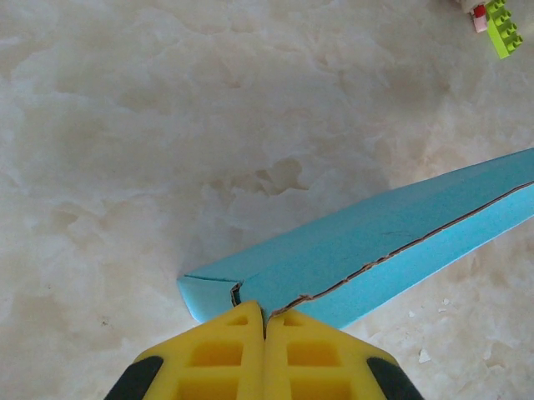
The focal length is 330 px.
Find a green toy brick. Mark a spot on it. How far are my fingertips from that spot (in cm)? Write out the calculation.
Where the fingertips would meet: pixel (264, 322), depth ~ 9.4 cm
Green toy brick: pixel (506, 41), depth ~ 37.1 cm
Ahead = object depth - fingertip depth = 37.1 - 9.4 = 27.7 cm
Right of the fingertips ~ 28.0 cm
Down from the fingertips ~ -21.9 cm
Distance = sqrt(ahead**2 + right**2 + down**2) = sqrt(27.7**2 + 28.0**2 + (-21.9)**2) = 45.1 cm
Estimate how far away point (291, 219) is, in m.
0.256
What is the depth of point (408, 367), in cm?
29.2
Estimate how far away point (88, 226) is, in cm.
19.9
